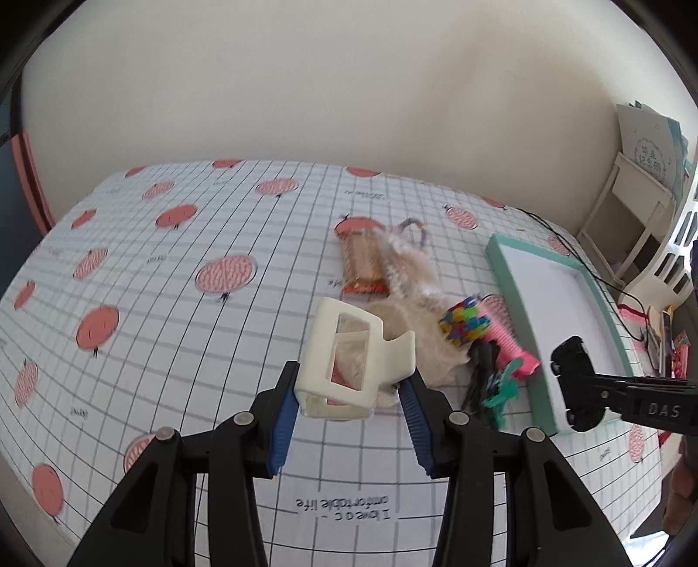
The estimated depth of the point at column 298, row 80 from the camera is 0.414m.
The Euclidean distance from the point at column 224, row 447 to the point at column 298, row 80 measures 0.616m.
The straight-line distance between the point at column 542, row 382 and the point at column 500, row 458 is 0.208m.
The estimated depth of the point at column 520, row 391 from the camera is 0.228m.
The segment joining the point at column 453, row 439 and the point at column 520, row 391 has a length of 0.223m.
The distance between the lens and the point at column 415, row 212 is 0.420m.
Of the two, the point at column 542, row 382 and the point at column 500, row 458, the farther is the point at column 542, row 382.
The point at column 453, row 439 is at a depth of 0.071m.
